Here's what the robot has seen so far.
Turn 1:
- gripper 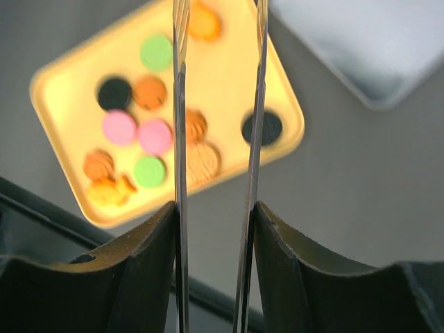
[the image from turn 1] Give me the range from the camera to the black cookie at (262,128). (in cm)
31.4 cm
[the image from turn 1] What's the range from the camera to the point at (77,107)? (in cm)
35.7 cm
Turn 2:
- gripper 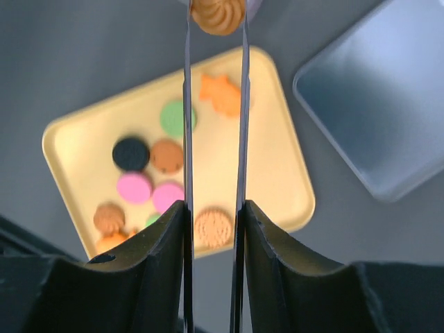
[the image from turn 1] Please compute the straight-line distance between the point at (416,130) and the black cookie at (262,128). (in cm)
16.5 cm
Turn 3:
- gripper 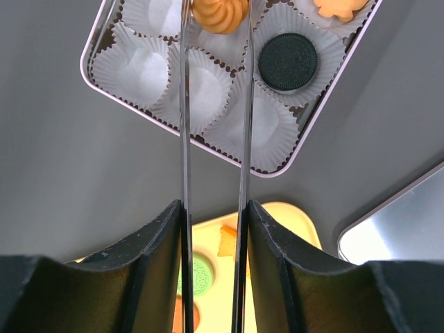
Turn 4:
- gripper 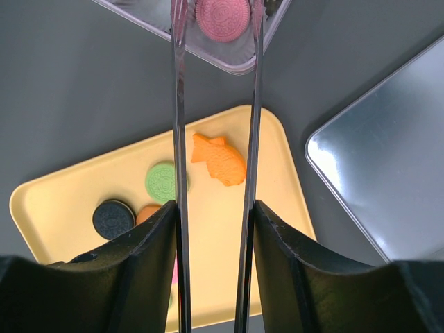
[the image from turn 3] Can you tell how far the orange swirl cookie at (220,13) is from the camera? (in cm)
19.2 cm
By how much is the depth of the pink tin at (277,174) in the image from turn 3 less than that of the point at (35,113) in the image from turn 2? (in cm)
14.2 cm
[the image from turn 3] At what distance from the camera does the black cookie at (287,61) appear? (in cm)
22.1 cm
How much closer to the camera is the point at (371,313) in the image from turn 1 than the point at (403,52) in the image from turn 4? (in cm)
19.3 cm
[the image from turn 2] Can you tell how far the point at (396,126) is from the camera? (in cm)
30.9 cm
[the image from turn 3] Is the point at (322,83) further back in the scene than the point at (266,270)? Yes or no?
yes
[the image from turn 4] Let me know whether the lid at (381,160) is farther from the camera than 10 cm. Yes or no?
yes
